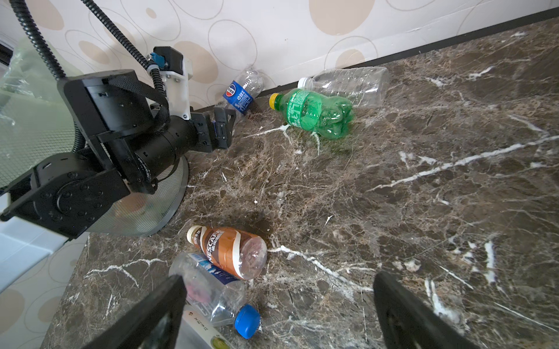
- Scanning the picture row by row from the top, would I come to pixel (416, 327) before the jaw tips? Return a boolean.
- False.
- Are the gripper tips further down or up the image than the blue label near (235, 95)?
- The gripper tips are further down in the image.
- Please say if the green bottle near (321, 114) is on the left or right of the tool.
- Right, that's it.
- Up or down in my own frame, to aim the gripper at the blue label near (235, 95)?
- In the end effector's frame, pointing straight at the blue label near (235, 95) requires the gripper to move up.
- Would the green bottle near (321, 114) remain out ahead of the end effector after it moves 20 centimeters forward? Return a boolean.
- True
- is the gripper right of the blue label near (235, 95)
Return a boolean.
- True
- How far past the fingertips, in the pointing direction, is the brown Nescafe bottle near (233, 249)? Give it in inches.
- Around 5.3 inches forward.
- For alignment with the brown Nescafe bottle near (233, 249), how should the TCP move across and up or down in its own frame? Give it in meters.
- Move the gripper 0.059 meters left and 0.121 meters down.
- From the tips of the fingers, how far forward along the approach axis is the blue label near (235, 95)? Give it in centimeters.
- Approximately 38.9 centimeters.
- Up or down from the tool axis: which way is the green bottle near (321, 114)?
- For pointing at the green bottle near (321, 114), the required vertical shift in the gripper's own frame is up.
